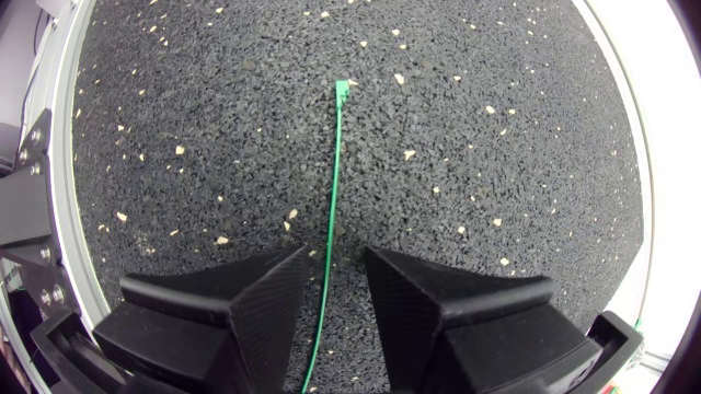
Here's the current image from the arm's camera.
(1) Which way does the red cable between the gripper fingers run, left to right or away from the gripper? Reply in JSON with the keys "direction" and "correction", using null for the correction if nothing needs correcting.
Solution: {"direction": "away from the gripper", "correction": "The cable is green, not red."}
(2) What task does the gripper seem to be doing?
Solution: Probably picking up or handling a thin cable.
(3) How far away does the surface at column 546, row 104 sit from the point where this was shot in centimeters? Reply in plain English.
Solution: Looks like 13.0 centimetres.
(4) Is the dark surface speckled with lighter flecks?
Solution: Yes, pale flecks are scattered across the dark surface.
